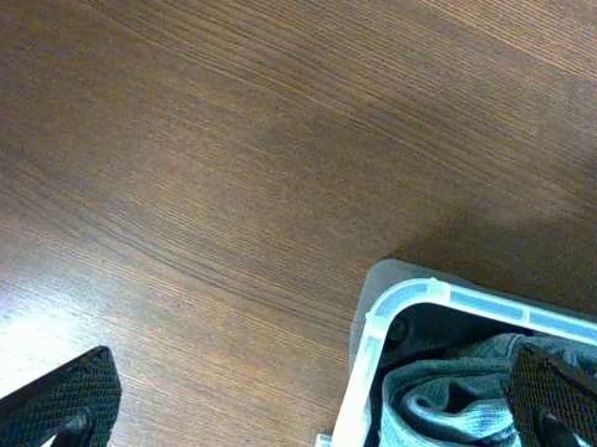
Prompt: How far is pixel [270, 124] from me, looking through this camera in centimetres? No need to be exact. Answer in JSON.
Response: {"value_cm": 32}

Prompt: What's the depth of pixel [338, 352] in this frame in centimetres? No need to be exact. Answer in JSON.
Response: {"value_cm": 35}

Prompt: Between pixel [270, 124] and pixel [435, 56], what's the distance in centimetres? No need to be exact. Answer in JSON.
Response: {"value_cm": 14}

